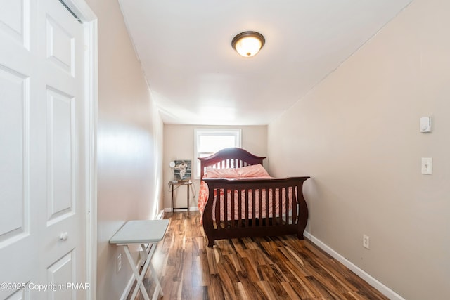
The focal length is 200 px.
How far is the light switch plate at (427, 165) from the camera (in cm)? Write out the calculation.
Edges: (426, 157), (426, 174)
Physical span: about 12.5 cm
Apparent span = 174 - 157 = 17 px
Distance from the camera = focal length * physical span / apparent span = 200 * 12.5 / 17 = 147.1 cm
